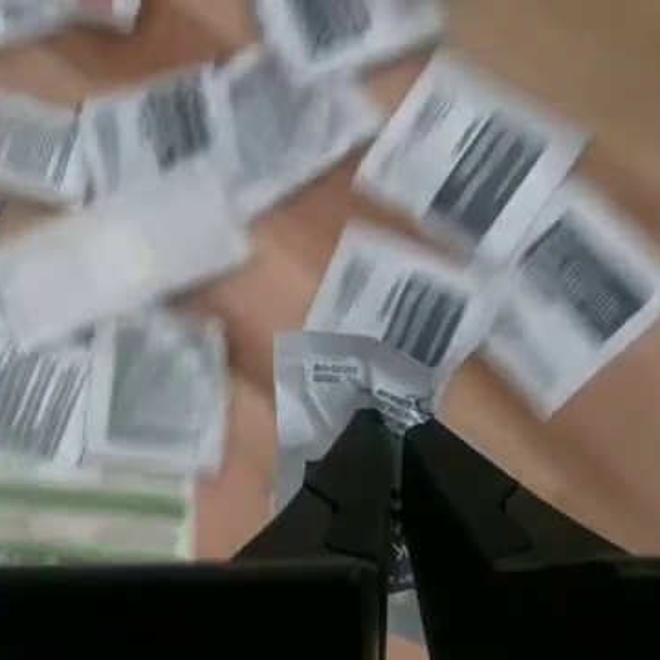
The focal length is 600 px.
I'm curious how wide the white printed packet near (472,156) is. 2.2 in.
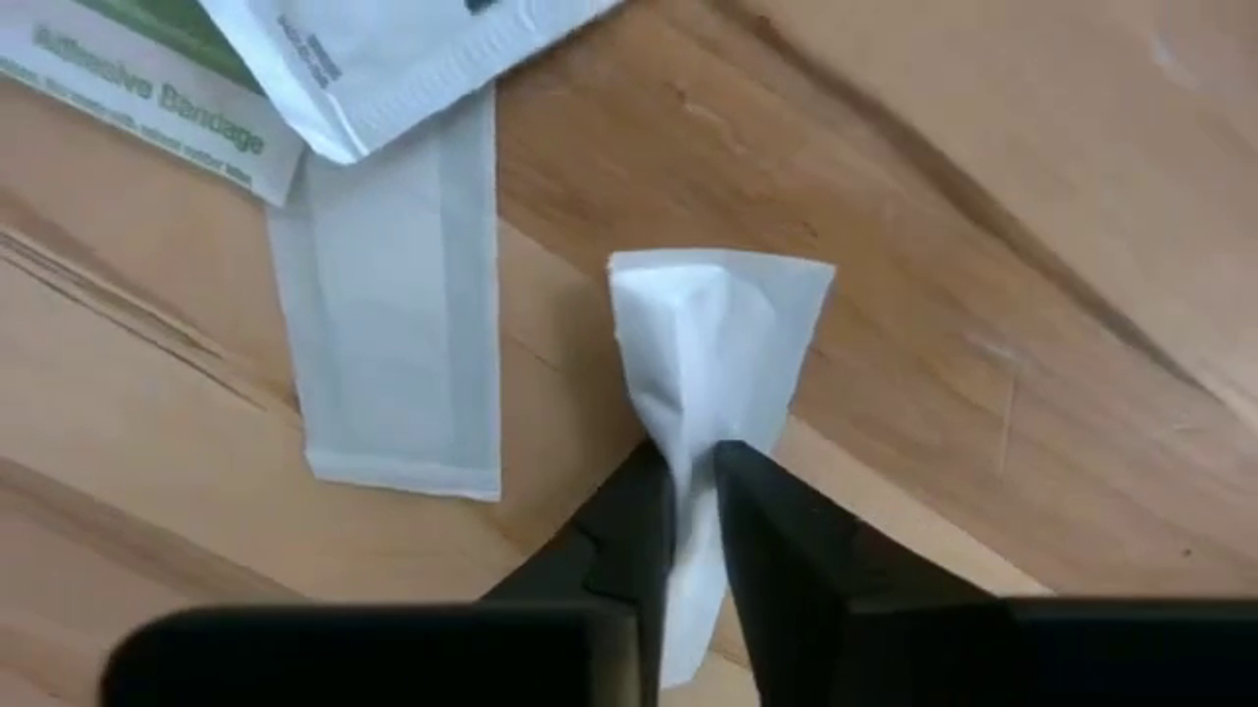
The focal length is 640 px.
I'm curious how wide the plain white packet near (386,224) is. 1.5 in.
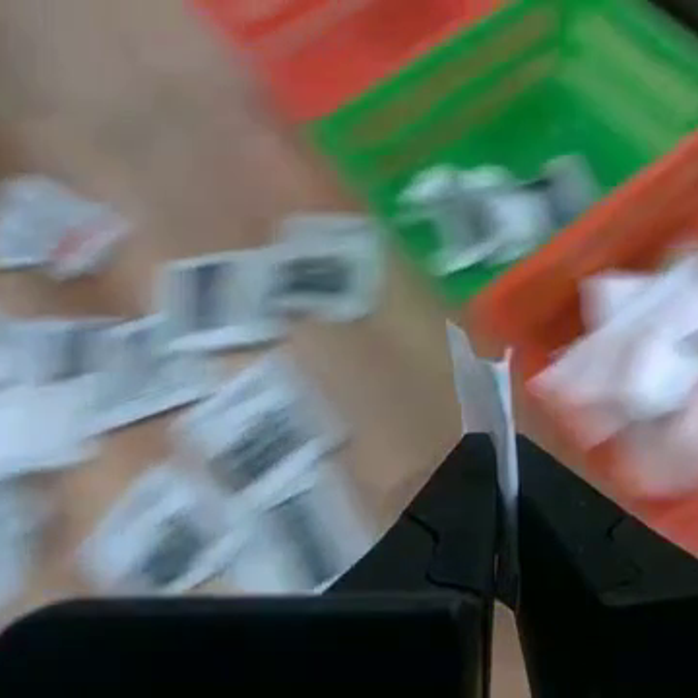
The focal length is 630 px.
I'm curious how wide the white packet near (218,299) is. 2.1 in.
